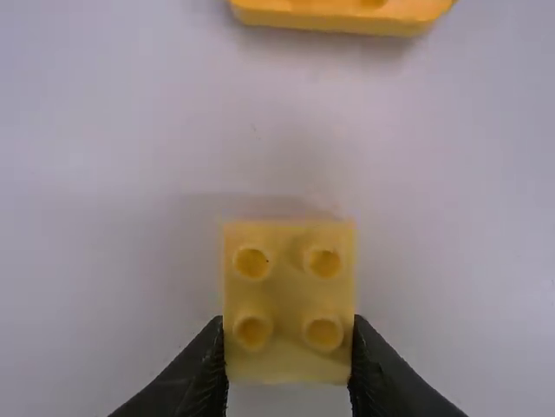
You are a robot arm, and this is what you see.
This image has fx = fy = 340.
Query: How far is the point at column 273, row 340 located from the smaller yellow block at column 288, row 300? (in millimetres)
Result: That's roughly 11 mm.
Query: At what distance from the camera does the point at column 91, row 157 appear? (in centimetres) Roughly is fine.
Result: Looks like 10 cm.
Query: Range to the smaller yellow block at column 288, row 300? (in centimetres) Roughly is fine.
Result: Close to 8 cm.
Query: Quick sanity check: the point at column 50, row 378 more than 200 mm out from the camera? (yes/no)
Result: No.
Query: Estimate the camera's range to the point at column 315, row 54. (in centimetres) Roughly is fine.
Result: Maybe 9 cm.
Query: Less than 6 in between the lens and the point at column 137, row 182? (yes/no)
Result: Yes.
